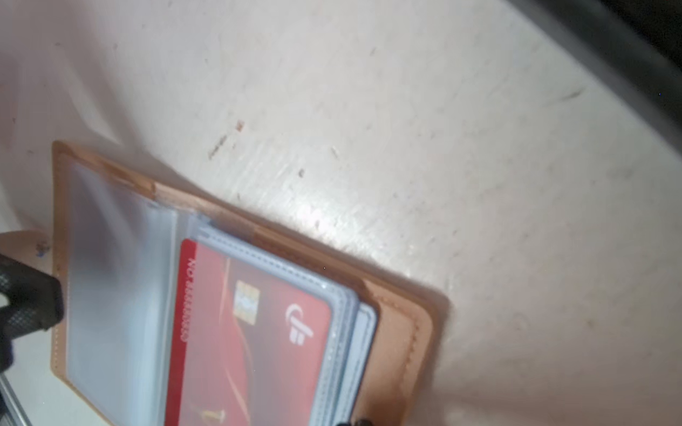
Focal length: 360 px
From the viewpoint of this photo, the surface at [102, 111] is 14.3 centimetres away.
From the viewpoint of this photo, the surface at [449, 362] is 8.9 centimetres away.
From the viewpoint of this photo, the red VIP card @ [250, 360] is 10.6 centimetres away.
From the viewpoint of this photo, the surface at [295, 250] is 10.6 centimetres away.
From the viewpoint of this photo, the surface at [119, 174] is 13.7 centimetres away.
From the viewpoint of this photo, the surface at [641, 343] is 7.0 centimetres away.
